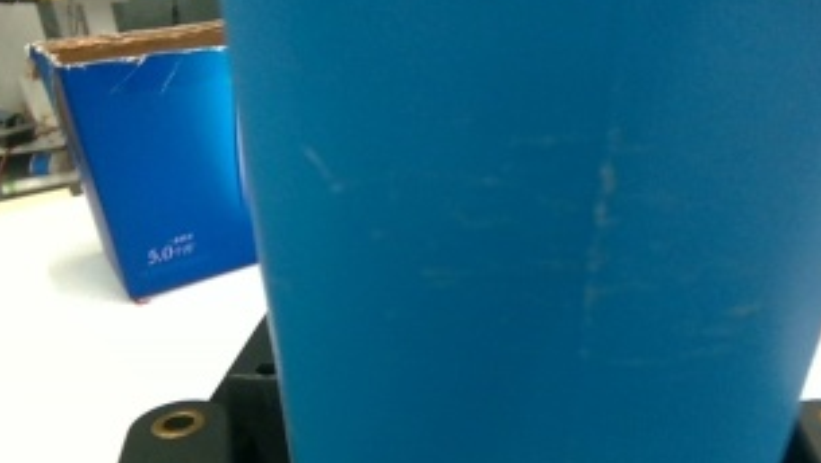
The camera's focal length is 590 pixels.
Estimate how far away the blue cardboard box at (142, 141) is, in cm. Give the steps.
Real size ≈ 16.2 cm
Endpoints: (131, 60), (163, 292)
Size in the image = √((163 - 131)² + (292 - 60)²) = 234 px
Distance from the camera = focal length × real size / size in the image = 590 × 16.2 / 234 = 40.8 cm
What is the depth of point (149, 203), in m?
0.398
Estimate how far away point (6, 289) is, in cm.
44.0
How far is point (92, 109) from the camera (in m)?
0.354
